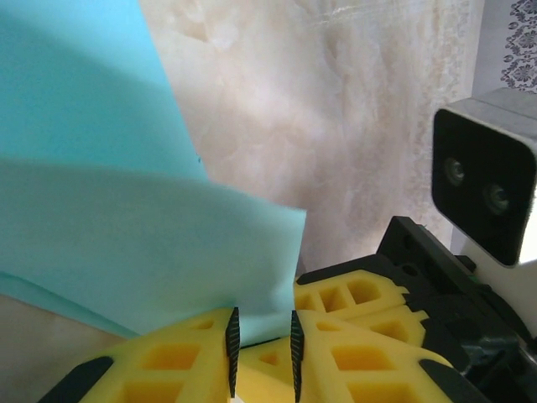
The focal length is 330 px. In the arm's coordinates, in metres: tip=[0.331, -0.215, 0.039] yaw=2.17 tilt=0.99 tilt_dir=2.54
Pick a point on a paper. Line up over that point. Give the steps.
Paper: pixel (149, 252)
Going straight down, the gripper lands at: (240, 315)
Error right in the image ≈ -0.021 m
Error up in the image ≈ 0.023 m
Image right, in the arm's axes = (cos(yaw), sin(yaw)) = (cos(2.17), sin(2.17)) = (-0.564, 0.826)
Image up, in the arm's axes = (-sin(yaw), cos(yaw)) = (-0.826, -0.564)
Move = error right × image right + error up × image up = -0.021 × (-0.564, 0.826) + 0.023 × (-0.826, -0.564) = (-0.007, -0.030) m
Target = tip + move = (0.331, -0.215) + (-0.007, -0.030) = (0.324, -0.245) m
Length of the move = √((-0.007)² + (-0.030)²) = 0.031 m
Already lined up (within 0.02 m)? 0.031 ≥ 0.02, so no
